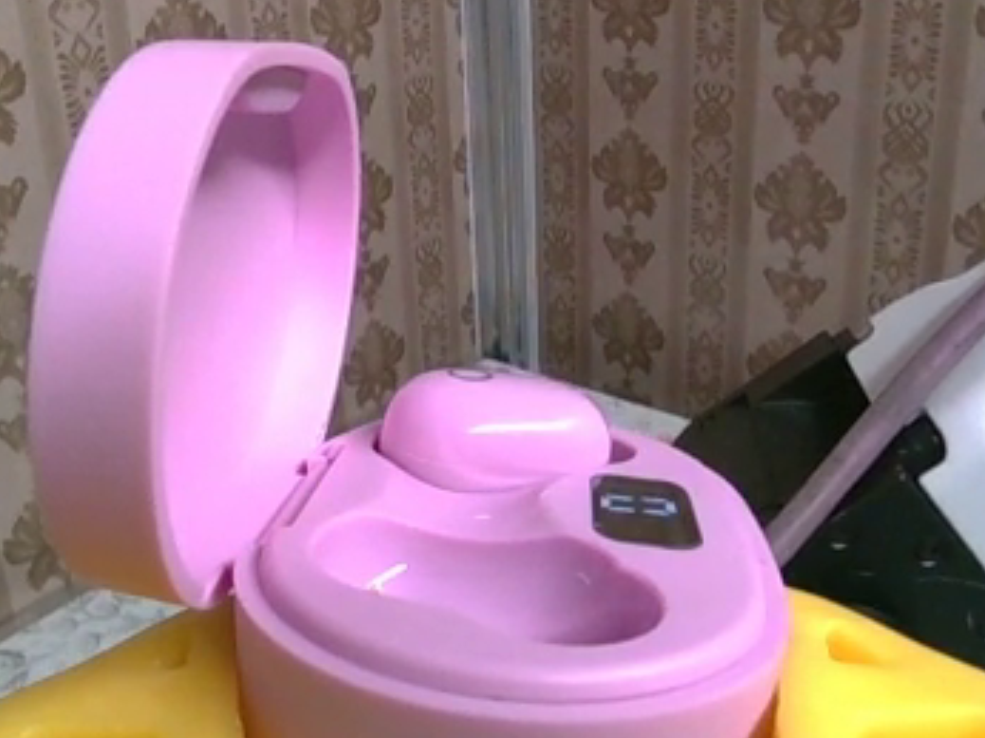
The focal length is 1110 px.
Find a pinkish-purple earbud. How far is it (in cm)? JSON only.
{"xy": [465, 425], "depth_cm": 9.6}
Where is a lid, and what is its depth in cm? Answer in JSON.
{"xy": [212, 323], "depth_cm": 9.5}
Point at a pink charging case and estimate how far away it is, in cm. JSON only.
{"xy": [593, 736], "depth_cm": 6.2}
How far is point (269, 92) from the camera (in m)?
0.092
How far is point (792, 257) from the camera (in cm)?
80.3
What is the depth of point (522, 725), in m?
0.061
